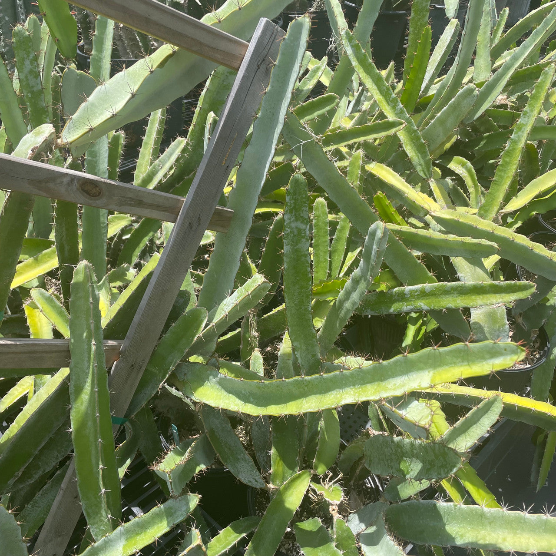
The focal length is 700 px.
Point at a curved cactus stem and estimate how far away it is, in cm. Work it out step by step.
Location: (349, 381)
Opposite edges: (188, 395), (524, 353)
Apparent size = √((524 - 188)² + (395 - 353)²) = 339 px
Actual size ≈ 45.0 cm
Depth = focal length × actual size / apparent size = 700 × 45.0 / 339 = 92.9 cm
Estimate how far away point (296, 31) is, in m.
0.98
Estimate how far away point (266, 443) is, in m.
1.09
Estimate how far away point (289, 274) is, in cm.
102.6
